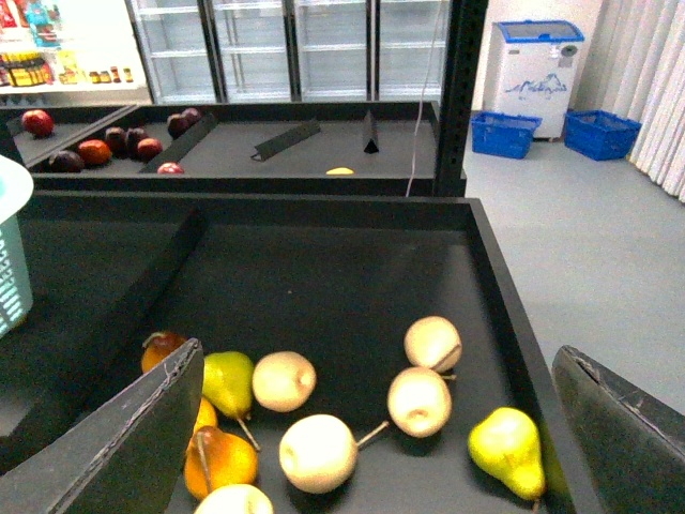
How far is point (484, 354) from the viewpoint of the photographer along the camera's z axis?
2.093 feet

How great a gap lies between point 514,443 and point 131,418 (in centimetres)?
45.3

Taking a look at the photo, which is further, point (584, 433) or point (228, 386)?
point (228, 386)

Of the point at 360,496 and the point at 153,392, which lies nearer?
the point at 153,392

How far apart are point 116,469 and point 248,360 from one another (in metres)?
0.54

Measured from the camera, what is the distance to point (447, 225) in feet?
3.07

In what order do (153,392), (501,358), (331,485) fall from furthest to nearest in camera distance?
(501,358)
(331,485)
(153,392)

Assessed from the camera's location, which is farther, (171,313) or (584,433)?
(171,313)

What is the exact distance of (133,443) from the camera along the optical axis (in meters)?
0.07

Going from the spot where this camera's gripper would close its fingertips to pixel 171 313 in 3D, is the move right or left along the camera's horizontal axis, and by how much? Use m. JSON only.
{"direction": "left", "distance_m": 0.310}

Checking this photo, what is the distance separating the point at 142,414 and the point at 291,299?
2.276 feet

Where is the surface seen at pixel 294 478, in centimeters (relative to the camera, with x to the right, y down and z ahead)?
(-4.9, 22.2, 43.6)

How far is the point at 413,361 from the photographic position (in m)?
0.59

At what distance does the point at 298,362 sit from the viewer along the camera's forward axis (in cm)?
55.6

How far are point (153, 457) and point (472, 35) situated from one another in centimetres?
87.4

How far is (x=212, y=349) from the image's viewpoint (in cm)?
66.8

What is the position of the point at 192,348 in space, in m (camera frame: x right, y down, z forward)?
(-0.033, 0.019, 0.092)

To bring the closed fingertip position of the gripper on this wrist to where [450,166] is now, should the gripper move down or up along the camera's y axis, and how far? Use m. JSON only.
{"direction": "up", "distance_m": 0.228}

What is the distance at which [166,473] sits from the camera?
0.08m

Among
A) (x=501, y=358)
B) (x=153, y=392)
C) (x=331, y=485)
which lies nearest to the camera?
(x=153, y=392)

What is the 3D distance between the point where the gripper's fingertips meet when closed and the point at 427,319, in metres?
0.53

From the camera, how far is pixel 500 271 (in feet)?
2.36

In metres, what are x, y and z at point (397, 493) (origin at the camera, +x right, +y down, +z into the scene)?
(0.060, 0.254, 0.466)

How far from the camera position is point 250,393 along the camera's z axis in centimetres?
55.4

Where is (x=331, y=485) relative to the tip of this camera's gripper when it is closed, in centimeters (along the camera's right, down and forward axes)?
(-2.0, 20.9, 34.0)

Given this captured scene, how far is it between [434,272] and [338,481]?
462 millimetres

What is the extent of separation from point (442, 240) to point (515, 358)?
0.39m
